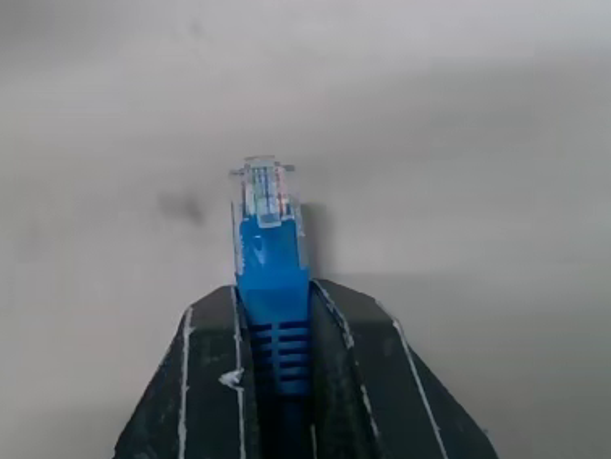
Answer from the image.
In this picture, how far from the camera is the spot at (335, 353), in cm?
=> 8 centimetres
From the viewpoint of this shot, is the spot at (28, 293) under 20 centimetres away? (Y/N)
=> Y
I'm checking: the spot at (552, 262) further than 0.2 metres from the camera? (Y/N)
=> N
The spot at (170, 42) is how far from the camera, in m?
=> 0.14 metres
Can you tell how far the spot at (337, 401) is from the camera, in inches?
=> 3 inches
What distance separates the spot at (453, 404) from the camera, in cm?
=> 7 centimetres
